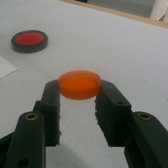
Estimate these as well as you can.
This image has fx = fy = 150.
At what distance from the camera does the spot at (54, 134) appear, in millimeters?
Approx. 73 mm.
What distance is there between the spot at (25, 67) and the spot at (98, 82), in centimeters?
Approx. 16.9 cm.
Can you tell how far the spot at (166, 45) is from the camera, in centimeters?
Approx. 31.2 cm.
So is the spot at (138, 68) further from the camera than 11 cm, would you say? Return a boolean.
True
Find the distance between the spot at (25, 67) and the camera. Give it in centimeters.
Approx. 23.2 cm.
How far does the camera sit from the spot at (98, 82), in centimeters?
Approx. 10.0 cm.
